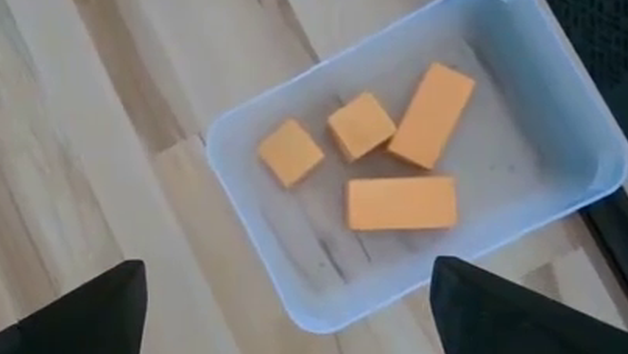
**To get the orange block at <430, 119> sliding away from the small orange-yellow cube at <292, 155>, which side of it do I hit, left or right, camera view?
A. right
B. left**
B

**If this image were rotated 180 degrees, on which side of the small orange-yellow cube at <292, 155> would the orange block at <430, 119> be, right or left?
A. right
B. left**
B

